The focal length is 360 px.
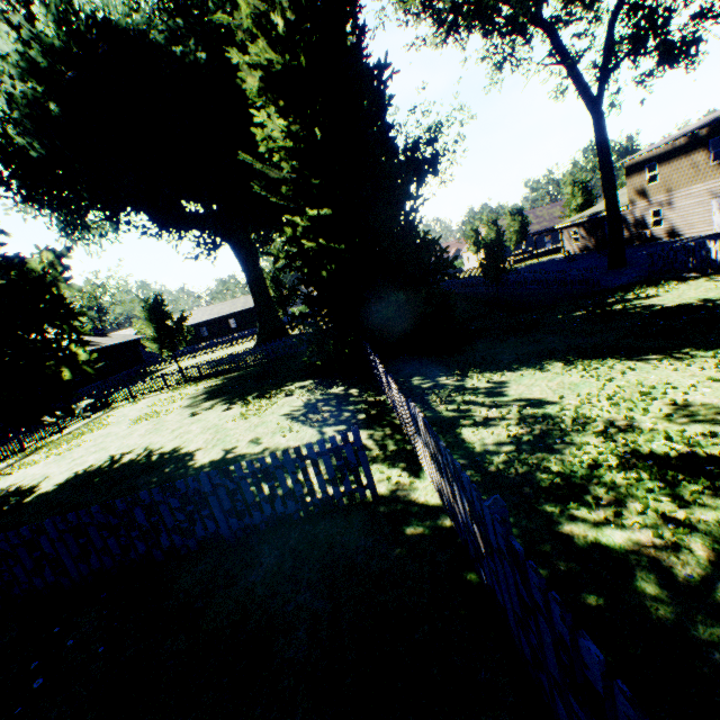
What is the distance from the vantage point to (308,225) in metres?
13.1

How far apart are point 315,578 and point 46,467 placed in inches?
593

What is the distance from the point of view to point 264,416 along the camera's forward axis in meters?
12.5

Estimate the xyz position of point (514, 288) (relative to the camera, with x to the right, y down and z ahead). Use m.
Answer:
(10.69, -4.94, 24.88)

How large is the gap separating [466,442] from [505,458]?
0.97 metres

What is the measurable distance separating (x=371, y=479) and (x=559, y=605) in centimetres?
416

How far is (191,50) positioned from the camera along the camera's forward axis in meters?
23.9

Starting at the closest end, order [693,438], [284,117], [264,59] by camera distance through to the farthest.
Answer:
[693,438]
[264,59]
[284,117]

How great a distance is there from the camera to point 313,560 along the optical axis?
5.04 metres

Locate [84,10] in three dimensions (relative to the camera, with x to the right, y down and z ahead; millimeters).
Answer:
(-15329, -19467, 20062)

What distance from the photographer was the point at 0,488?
13008mm

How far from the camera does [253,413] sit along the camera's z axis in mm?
13305

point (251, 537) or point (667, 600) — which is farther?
point (251, 537)

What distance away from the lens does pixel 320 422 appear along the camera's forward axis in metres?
10.4

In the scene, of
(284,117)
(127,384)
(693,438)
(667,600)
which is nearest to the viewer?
(667,600)

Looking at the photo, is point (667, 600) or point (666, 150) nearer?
point (667, 600)

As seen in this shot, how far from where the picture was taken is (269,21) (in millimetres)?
12609

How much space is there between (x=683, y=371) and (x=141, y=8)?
46.4 metres

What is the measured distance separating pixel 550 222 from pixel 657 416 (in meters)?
73.9

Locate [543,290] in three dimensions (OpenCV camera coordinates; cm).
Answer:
(1091, -410, 2134)

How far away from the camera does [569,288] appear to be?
1906cm

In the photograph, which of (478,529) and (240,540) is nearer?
(478,529)

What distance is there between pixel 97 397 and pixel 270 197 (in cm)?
1929
